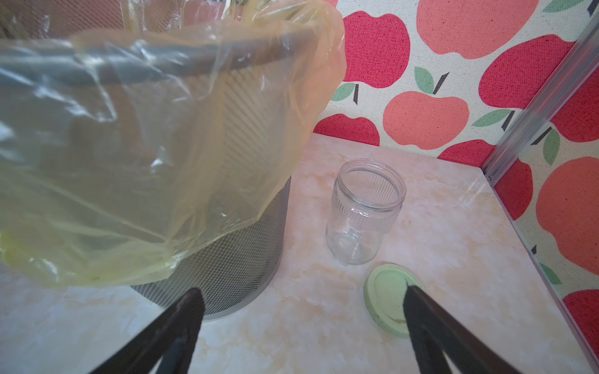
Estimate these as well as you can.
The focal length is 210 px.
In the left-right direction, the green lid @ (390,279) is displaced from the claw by 4.8 in right.
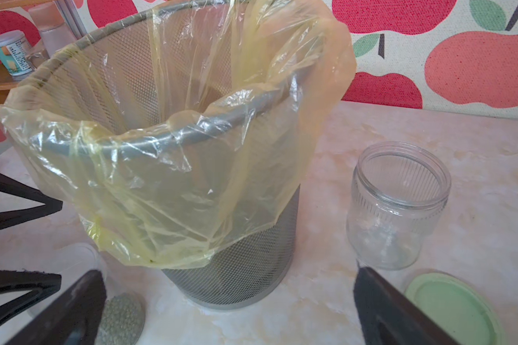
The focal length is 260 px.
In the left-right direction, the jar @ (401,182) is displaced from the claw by 6.5 in right.
